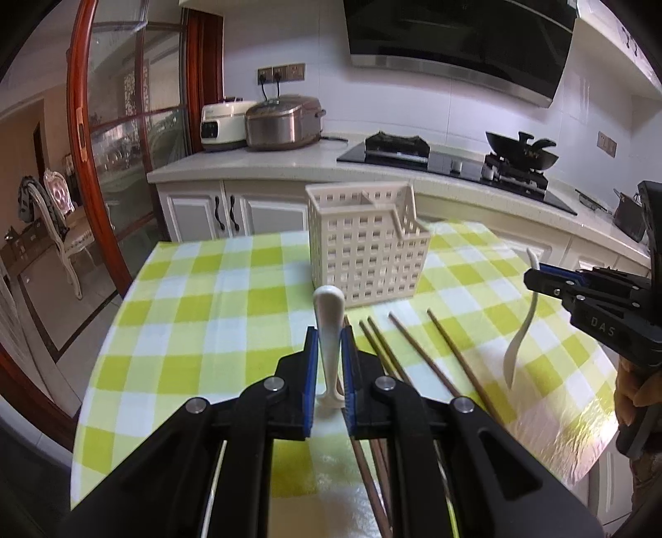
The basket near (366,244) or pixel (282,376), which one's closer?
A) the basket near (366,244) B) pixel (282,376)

B) pixel (282,376)

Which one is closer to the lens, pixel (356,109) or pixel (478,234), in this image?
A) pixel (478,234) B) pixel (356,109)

A) pixel (478,234)

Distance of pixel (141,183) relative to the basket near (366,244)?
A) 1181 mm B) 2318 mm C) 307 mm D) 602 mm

A) 1181 mm

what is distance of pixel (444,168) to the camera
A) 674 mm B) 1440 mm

A) 674 mm

